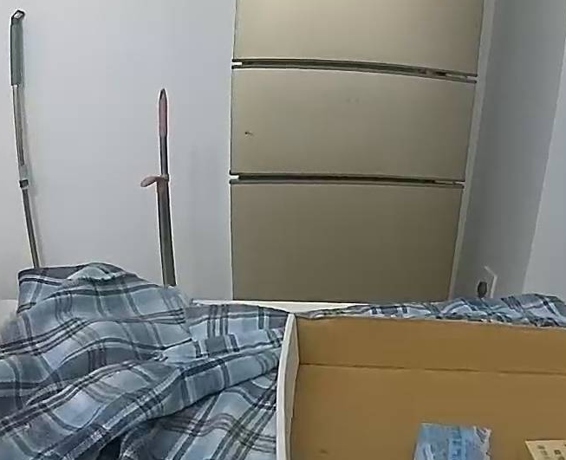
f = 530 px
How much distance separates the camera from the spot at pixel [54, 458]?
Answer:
I'd say 24.5 cm.
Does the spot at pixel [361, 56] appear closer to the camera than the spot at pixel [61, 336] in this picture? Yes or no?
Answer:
No
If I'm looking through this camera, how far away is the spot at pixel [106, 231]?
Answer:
The spot at pixel [106, 231] sits about 167.0 cm away.
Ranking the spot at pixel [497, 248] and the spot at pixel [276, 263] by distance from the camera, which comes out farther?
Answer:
Looks like the spot at pixel [497, 248].
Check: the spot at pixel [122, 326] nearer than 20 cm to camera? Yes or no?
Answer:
No
